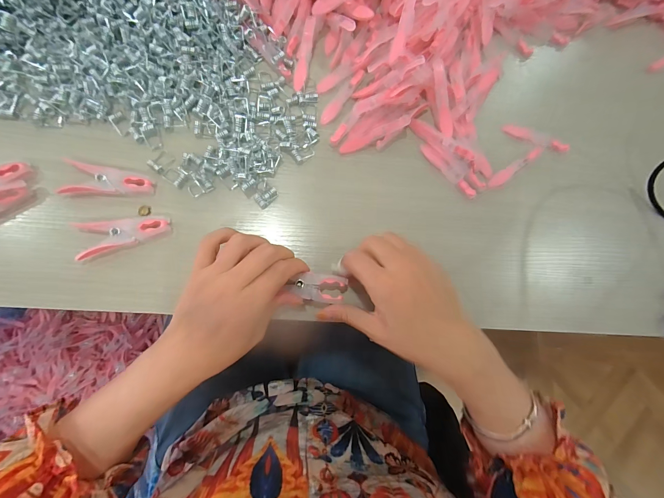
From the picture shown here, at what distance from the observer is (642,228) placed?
0.341 m

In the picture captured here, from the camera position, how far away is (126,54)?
29.5 cm

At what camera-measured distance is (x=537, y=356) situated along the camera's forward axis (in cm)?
101.9

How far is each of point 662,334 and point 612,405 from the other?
1.027 m

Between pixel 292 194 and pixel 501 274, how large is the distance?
0.784 feet

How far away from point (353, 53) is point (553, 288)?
339mm

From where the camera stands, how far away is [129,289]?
0.894 ft

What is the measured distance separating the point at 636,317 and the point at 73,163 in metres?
0.584

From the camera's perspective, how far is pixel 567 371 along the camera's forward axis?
101.5 centimetres

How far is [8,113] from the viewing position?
28.4cm

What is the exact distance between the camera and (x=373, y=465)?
28.1cm

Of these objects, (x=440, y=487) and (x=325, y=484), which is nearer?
(x=325, y=484)

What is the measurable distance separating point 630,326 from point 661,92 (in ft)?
1.041

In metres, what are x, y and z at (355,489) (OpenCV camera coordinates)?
(0.019, 0.192, 0.239)

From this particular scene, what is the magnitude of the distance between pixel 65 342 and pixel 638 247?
1105 millimetres

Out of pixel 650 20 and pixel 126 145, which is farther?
pixel 650 20

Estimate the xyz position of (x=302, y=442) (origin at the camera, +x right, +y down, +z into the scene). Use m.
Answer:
(-0.028, 0.181, 0.281)

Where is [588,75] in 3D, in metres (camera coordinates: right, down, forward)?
(0.339, -0.229, 0.396)

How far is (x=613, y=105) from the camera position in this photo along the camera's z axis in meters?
0.391

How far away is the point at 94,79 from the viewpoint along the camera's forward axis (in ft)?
0.960

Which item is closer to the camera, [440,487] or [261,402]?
[440,487]

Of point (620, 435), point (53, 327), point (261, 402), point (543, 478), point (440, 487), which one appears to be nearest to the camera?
point (543, 478)

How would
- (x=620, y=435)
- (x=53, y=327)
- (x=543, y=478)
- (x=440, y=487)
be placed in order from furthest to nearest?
(x=620, y=435) > (x=53, y=327) > (x=440, y=487) > (x=543, y=478)
